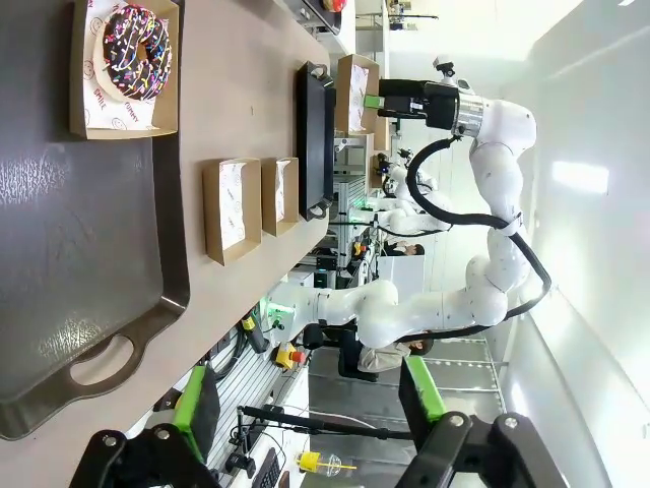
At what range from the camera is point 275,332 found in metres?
1.11

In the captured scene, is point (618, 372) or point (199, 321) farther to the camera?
point (618, 372)

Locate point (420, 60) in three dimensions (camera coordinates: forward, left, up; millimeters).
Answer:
(3784, -1128, 2191)

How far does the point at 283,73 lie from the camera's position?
70.9 centimetres

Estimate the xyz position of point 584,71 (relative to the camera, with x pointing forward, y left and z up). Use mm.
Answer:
(2309, -2232, 1519)

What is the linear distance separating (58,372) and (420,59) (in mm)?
4439

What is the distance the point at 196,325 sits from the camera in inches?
18.77

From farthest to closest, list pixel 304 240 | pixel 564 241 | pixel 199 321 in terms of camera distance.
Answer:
pixel 564 241 → pixel 304 240 → pixel 199 321

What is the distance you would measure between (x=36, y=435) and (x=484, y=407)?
15.535 feet

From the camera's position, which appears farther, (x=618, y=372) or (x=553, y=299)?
(x=553, y=299)

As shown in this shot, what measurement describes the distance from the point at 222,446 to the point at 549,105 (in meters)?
4.04

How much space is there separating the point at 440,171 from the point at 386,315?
377.9cm

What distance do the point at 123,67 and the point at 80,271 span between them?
0.18 m

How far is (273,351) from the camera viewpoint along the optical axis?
3.863ft

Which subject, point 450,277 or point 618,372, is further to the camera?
point 450,277

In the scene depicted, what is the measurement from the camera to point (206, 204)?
47.6cm

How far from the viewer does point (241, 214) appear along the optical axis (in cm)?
59.1

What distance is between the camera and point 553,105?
10.067 feet

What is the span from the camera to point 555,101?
3.01m

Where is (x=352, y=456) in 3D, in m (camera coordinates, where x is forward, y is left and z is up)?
(3.397, -0.302, -2.159)

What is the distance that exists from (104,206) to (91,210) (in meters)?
0.02

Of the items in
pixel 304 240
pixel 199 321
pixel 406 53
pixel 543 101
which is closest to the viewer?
pixel 199 321

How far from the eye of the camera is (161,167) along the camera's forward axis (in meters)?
0.37
